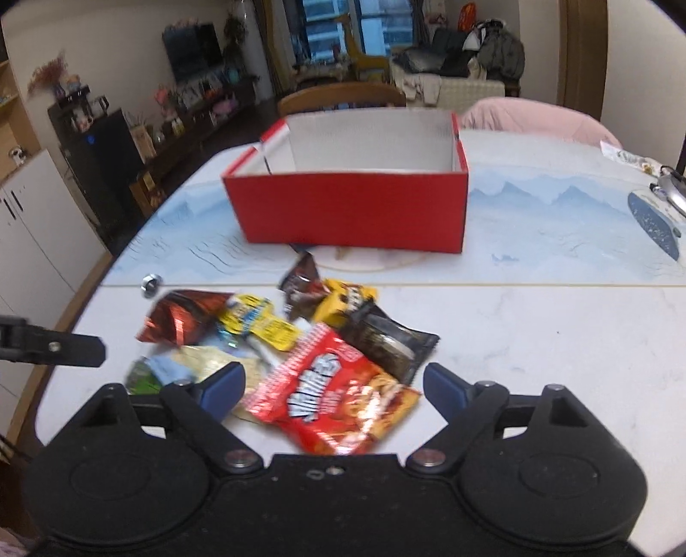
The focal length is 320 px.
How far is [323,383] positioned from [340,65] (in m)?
3.848

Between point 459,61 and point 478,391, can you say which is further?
point 459,61

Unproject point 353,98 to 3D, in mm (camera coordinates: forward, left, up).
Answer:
(963, -56, 669)

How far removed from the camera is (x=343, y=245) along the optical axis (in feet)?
1.264

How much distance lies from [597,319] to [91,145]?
2596 millimetres

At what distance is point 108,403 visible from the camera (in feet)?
0.231

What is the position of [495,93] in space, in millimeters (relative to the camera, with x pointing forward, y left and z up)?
(1540, -997, 1245)

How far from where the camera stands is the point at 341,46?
3718 millimetres

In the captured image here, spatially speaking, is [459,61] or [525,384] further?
[459,61]

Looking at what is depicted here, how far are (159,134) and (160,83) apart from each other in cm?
67.0

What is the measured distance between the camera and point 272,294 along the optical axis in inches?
13.97

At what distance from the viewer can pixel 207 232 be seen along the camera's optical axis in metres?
0.472

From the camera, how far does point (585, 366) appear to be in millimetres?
227

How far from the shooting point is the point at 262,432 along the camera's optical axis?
0.808 feet

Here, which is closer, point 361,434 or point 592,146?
point 361,434

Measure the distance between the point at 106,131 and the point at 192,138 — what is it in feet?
3.831

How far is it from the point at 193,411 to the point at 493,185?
1.651 ft

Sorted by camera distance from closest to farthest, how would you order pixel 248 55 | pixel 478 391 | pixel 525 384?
pixel 478 391
pixel 525 384
pixel 248 55

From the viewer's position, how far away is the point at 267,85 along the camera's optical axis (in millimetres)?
4031

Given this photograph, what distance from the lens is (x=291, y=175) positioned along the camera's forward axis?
319 millimetres

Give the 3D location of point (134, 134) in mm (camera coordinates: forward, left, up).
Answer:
(2038, 1698, 1314)

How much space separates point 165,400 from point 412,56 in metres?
2.890

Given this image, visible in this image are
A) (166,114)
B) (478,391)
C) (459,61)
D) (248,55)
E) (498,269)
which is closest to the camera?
(478,391)
